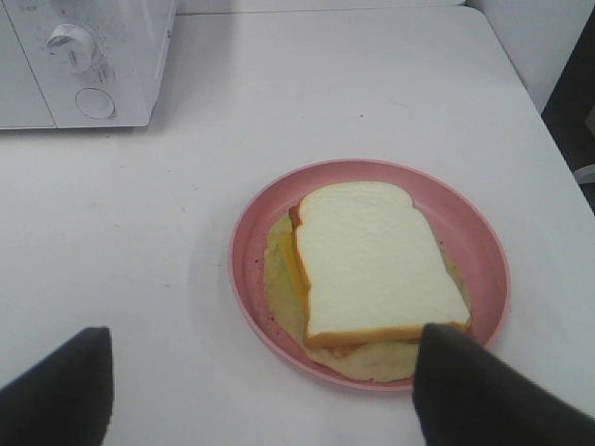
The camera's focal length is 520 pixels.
In this image, the depth of the sandwich at pixel (373, 264) is roughly 361 mm.
Compared with the fingertips, the pink plate at pixel (248, 260) sits off to the side by 6 mm to the left.
The TCP must translate sideways to align with the sandwich at pixel (373, 264), by 81 mm to the right.
